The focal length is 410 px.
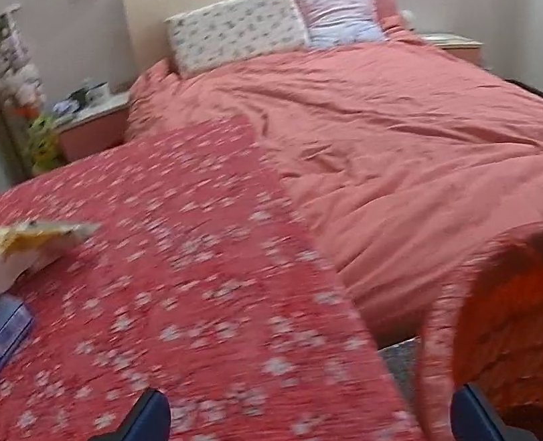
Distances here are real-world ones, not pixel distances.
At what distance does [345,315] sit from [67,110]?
80.72 inches

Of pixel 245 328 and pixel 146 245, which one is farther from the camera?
pixel 146 245

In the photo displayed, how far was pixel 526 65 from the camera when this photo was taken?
2402 mm

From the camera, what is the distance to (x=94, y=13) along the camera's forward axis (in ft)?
6.06

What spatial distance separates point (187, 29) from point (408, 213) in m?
1.61

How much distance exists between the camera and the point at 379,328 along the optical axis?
0.55 meters

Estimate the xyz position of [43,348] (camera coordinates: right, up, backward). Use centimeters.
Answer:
(-14.2, -7.2, -21.6)

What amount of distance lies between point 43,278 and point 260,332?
0.18 metres

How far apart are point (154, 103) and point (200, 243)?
1392mm

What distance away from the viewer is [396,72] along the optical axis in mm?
1469

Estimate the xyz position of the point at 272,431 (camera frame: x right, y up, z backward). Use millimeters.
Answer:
(-1, -86, -154)

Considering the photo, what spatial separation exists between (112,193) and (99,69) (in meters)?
1.98

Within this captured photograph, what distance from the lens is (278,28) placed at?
6.191 ft

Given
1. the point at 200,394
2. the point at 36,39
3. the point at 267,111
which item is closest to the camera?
the point at 200,394

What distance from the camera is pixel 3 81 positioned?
5.614ft

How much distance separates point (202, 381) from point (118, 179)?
0.894ft

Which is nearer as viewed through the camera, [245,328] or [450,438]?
[450,438]

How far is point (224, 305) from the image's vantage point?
0.22 m

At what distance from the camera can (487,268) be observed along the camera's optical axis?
22.3 cm

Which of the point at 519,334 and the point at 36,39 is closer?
the point at 519,334

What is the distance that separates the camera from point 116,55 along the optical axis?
6.544 ft

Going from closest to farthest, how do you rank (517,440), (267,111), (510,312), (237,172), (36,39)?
1. (517,440)
2. (510,312)
3. (237,172)
4. (267,111)
5. (36,39)

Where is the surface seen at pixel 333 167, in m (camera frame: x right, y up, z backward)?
(0.130, 0.114, -0.868)
